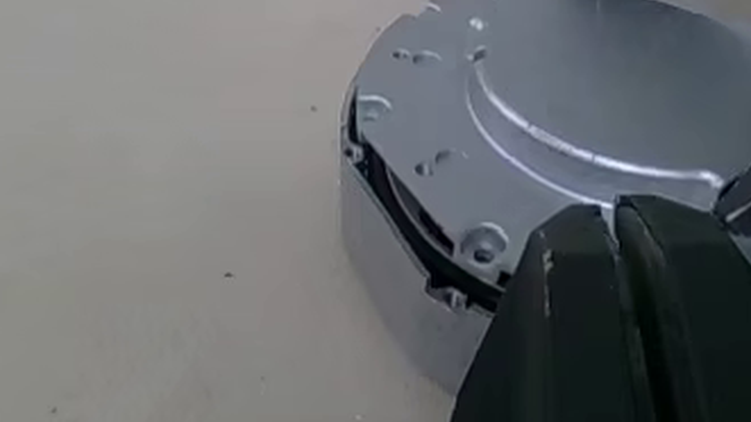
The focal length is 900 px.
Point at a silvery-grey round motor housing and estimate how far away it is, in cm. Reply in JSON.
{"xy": [507, 105], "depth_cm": 13.4}
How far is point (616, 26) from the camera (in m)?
0.163
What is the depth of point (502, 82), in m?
0.138
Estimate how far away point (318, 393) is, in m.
0.142
